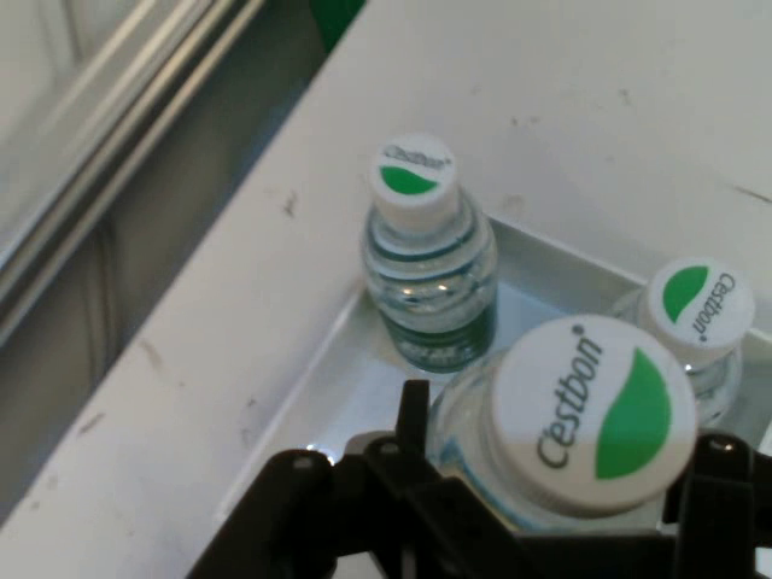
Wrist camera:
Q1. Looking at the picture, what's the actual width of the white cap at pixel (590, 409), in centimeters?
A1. 3.7 cm

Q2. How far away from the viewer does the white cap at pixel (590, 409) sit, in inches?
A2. 5.3 in

